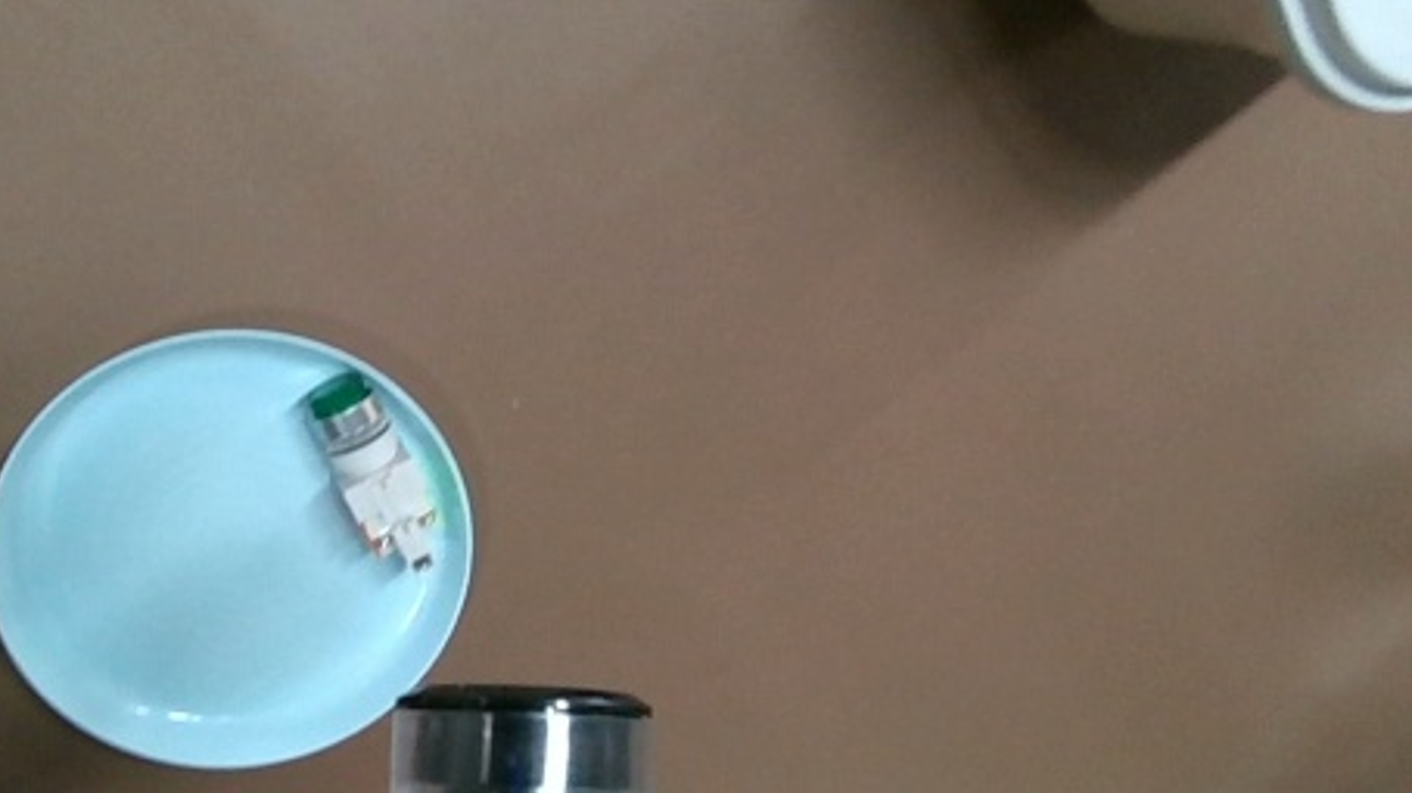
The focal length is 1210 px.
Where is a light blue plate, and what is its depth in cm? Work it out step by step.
Position in the image: (188, 589)
Edges: (227, 331), (227, 766)
Size in the image = 766 - 331 = 435 px
Actual size ~ 18.1 cm
Depth = focal length * actual size / size in the image = 1210 * 18.1 / 435 = 50.3 cm
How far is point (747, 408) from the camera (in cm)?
52.7
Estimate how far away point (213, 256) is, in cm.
44.6
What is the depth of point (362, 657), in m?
0.512
